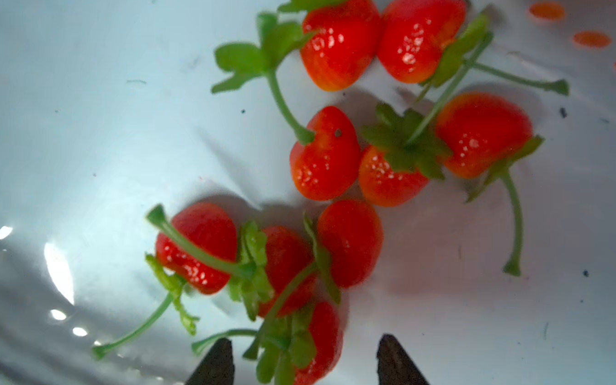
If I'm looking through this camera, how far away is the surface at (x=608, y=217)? Estimated at 0.113 m.
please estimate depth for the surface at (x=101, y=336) The surface at (x=101, y=336) sits about 0.114 m away.
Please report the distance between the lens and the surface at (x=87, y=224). 0.106 m from the camera.
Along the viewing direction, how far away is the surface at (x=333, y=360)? Its depth is about 0.107 m.
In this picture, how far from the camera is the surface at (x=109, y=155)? Looks like 0.102 m.
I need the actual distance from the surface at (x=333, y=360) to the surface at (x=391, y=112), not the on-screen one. It's about 0.079 m.
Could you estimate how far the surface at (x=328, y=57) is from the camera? The camera is 0.086 m from the surface at (x=328, y=57).
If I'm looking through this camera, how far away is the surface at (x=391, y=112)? I'd estimate 0.095 m.
